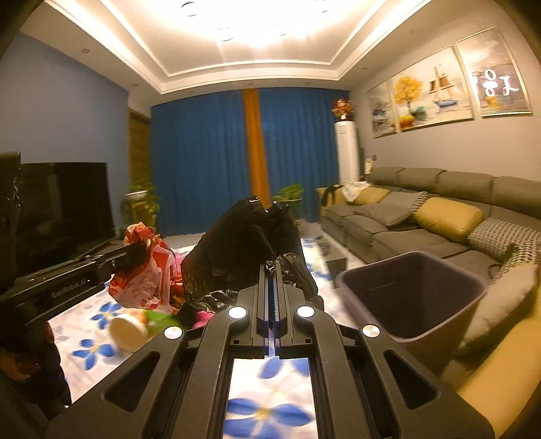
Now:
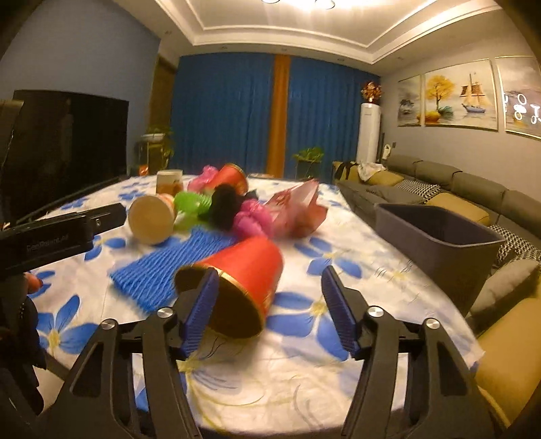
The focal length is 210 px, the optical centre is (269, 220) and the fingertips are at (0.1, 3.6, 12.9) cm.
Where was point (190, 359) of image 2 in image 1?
out of view
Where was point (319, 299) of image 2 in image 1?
[266, 405]
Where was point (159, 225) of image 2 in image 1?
[135, 337]
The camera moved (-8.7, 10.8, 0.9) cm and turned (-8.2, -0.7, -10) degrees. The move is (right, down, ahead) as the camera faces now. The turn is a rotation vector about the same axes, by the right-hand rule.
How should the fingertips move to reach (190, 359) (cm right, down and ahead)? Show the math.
Match in image 1: out of view, so can't triangulate
Depth by eye ≈ 11.8 cm
Right of the camera ≈ -5.6 cm
Down from the camera ≈ 10.0 cm
Offset = (right, down, depth) - fingertips = (-5.6, 10.0, 11.8) - (0.1, 3.6, 12.9) = (-5.7, 6.4, -1.1) cm
Is that point where the fingertips would close? no
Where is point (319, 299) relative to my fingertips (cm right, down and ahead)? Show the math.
Match in image 1: (266, 405)
Lens distortion: too large to triangulate
Depth by eye ≈ 19.6 cm
Right of the camera ≈ 5.0 cm
Down from the camera ≈ 8.0 cm
Offset = (right, down, depth) - fingertips = (5.0, 8.0, 19.6) - (0.1, 3.6, 12.9) = (4.9, 4.4, 6.7) cm
Is that point where the fingertips would close? no
